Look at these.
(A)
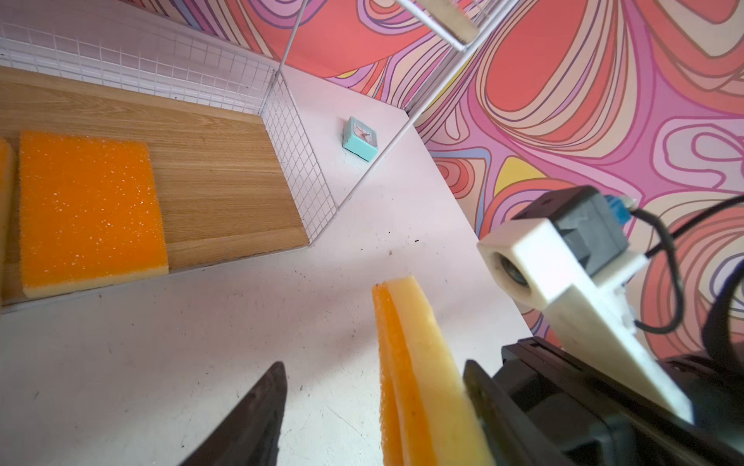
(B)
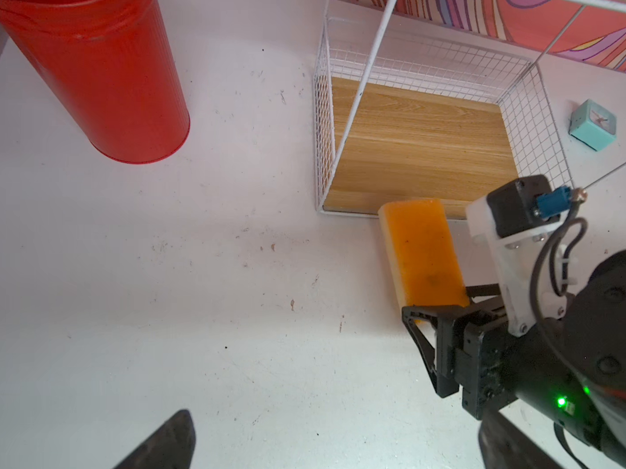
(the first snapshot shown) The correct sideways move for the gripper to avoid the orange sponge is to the right.
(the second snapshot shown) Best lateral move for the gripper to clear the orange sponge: left.
